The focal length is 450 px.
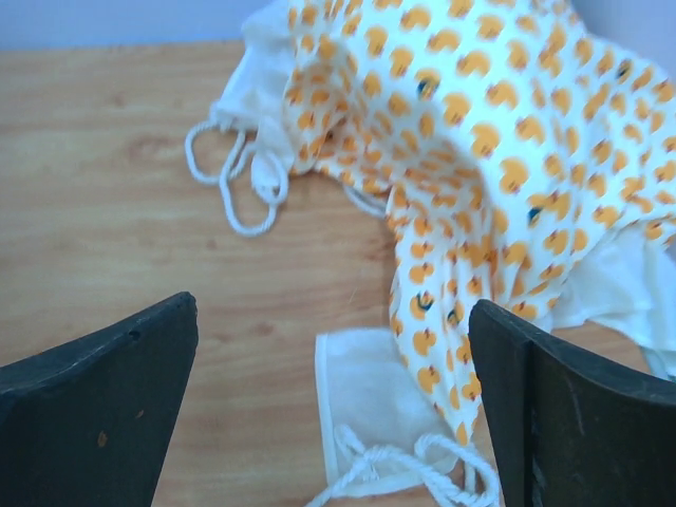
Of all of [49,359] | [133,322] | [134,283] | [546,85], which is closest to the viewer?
[49,359]

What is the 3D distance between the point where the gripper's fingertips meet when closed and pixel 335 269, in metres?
0.194

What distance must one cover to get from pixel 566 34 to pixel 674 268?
19.9cm

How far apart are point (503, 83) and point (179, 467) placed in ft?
0.922

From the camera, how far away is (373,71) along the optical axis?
25.3 cm

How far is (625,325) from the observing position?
312 mm

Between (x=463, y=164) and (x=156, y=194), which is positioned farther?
(x=156, y=194)

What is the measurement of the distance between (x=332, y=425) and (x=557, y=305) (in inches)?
6.75

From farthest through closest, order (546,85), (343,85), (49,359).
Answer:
(343,85), (546,85), (49,359)

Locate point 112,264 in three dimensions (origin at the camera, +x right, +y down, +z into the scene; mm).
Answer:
(-169, 8, 344)

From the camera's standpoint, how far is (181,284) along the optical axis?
1.103 feet

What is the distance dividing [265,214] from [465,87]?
0.198 meters

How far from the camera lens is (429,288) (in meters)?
0.280

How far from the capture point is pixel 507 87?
21.9 cm

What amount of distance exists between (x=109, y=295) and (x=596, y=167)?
1.127 feet

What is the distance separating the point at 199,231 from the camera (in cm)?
36.0

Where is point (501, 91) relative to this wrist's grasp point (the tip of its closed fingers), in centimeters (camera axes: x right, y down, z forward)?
(8.2, -9.7, 6.9)

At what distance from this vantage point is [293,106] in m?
0.337

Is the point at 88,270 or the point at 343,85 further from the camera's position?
the point at 88,270

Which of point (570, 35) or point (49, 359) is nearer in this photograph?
point (49, 359)

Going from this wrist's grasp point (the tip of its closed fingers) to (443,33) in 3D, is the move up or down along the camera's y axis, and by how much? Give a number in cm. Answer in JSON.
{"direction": "up", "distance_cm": 13.2}

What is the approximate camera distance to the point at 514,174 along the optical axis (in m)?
0.216

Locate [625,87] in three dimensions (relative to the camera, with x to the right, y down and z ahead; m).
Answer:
(0.191, -0.111, 0.292)

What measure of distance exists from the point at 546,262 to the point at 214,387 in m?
0.218

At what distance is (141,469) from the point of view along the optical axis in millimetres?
111

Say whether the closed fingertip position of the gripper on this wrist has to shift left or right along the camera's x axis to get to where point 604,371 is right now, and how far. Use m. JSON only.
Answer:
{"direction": "right", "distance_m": 0.052}

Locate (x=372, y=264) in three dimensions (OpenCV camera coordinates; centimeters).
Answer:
(2.7, 0.8, 34.6)
